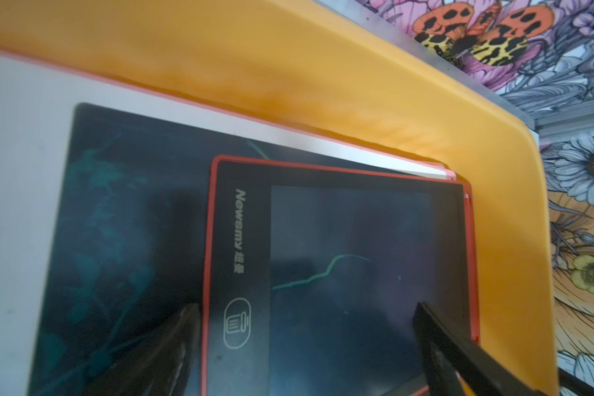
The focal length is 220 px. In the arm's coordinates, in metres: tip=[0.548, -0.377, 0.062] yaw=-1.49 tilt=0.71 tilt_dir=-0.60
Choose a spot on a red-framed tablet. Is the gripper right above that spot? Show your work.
Red-framed tablet: at (331, 246)
Where the gripper would land: (287, 296)
Gap right in the picture ~ 0.029 m
Gap up in the picture ~ 0.022 m
Picture right, in the arm's axes = (cos(yaw), sin(yaw)) = (cos(-1.49), sin(-1.49)) = (0.081, -0.997)
Picture up, in the arm's axes = (-sin(yaw), cos(yaw)) = (0.997, 0.081)
Move = gap right * picture right + gap up * picture up = 0.029 * (0.081, -0.997) + 0.022 * (0.997, 0.081) = (0.024, -0.027) m
Target = tip + move = (0.548, -0.377) + (0.024, -0.027) = (0.572, -0.404) m
Distance to move = sqrt(0.024**2 + (-0.027)**2) = 0.036 m
Lined up (within 0.02 m)? 0.036 >= 0.02, so no
